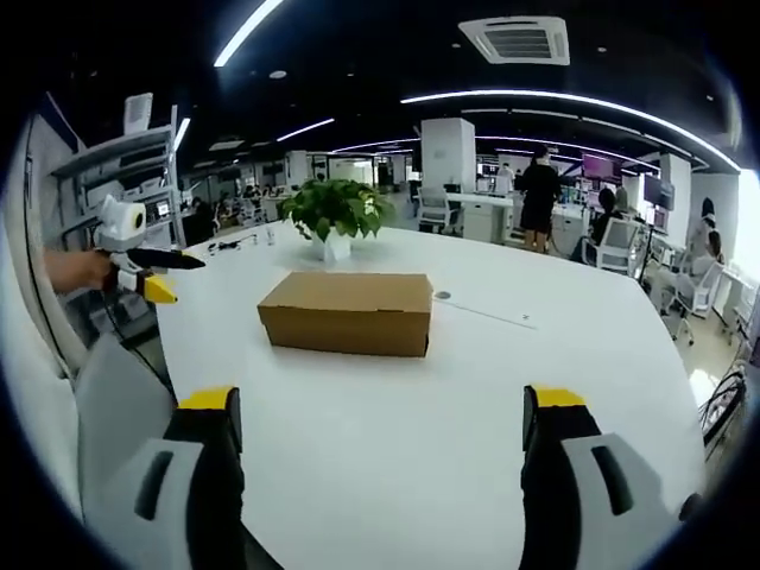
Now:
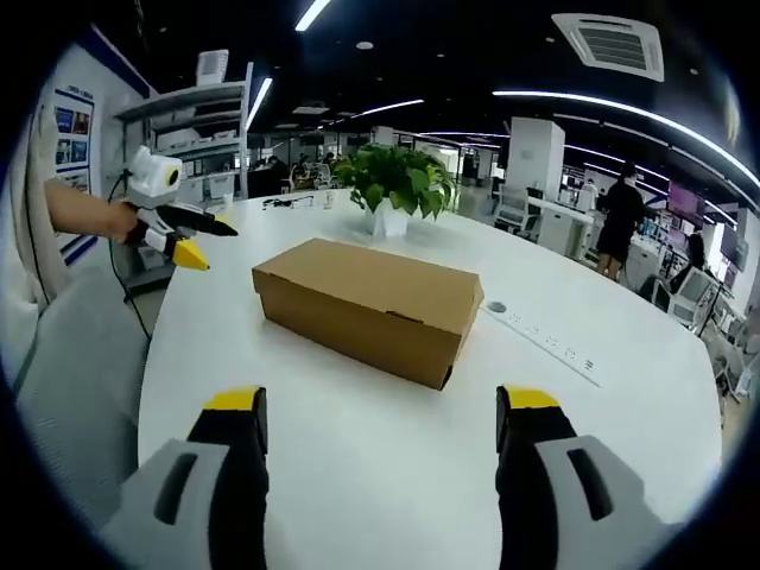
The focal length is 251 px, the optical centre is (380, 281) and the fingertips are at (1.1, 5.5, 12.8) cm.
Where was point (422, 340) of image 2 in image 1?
[404, 323]
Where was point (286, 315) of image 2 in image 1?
[293, 336]
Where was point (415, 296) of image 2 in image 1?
[386, 297]
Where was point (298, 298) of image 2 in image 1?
[303, 319]
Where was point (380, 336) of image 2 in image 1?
[373, 330]
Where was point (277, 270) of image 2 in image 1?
[281, 302]
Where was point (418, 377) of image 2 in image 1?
[404, 352]
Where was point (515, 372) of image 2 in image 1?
[471, 336]
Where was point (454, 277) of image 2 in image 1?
[407, 279]
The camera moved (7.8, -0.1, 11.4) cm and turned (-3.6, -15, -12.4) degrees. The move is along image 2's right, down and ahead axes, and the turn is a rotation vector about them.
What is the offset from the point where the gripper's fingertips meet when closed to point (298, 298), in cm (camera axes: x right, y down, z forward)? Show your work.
Match in image 1: (303, 319)
Lens distortion: small
With the camera's turn undone = (303, 319) rotated by (3.6, 15, 12.4) degrees = (366, 292)
Shift in x = 366 - 298 = 68 px
Pixels from centre = 366 - 380 = -14 px
Depth = (focal length · move right - pixels from centre · move ahead) / shift = (251 · 7.8 - (-14) · 11.4) / 68 = (1957.8 - (-159.6)) / 68 = 2117.4 / 68 = 31.1 cm
Right of the camera ≈ -10.7 cm
Down from the camera ≈ 2.3 cm
From the fingertips = (right, down, depth) - fingertips = (-10.7, 2.3, 31.1) - (1.1, 5.5, 12.8) = (-11.8, -3.2, 18.3) cm
Between the fingers? no
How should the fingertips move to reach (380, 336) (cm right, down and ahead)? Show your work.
Match in image 1: (373, 330)
Lens distortion: small
With the camera's turn undone = (373, 330) rotated by (3.6, 15, 12.4) degrees = (430, 319)
Shift in x = 430 - 380 = 50 px
Pixels from centre = 430 - 380 = 50 px
Depth = (focal length · move right - pixels from centre · move ahead) / shift = (251 · 7.8 - 50 · 11.4) / 50 = (1957.8 - 570) / 50 = 1387.8 / 50 = 27.8 cm
Right of the camera ≈ 0.0 cm
Down from the camera ≈ 6.3 cm
From the fingertips = (right, down, depth) - fingertips = (0.0, 6.3, 27.8) - (1.1, 5.5, 12.8) = (-1.1, 0.8, 15.0) cm
Between the fingers? no
